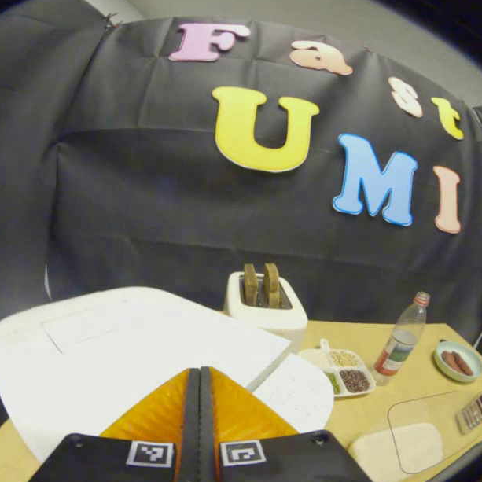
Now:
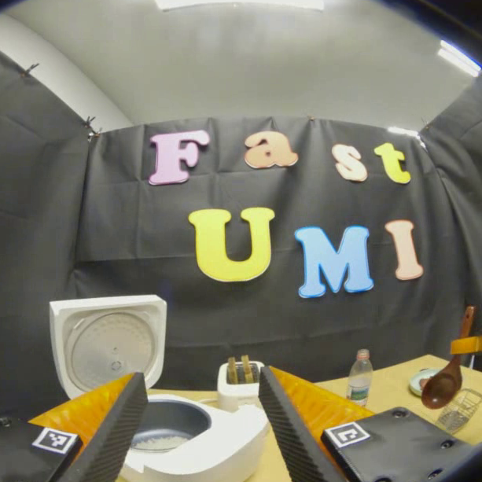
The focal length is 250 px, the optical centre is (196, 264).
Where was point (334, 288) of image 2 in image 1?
[371, 211]
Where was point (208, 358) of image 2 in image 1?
[210, 262]
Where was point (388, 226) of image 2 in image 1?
[436, 168]
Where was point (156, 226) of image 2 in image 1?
[168, 97]
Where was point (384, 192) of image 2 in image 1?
[437, 137]
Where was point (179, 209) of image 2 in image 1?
[202, 84]
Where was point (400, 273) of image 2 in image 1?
[439, 221]
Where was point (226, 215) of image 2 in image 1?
[260, 97]
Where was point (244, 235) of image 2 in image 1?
[279, 122]
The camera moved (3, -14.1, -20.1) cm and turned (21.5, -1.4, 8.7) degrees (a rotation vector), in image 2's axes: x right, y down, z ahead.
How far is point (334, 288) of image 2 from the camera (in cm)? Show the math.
Same point in image 1: (371, 211)
Lens distortion: too large to triangulate
Estimated depth ≈ 91.1 cm
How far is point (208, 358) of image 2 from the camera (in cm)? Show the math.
Same point in image 1: (210, 262)
Lens distortion: too large to triangulate
Estimated depth ≈ 93.2 cm
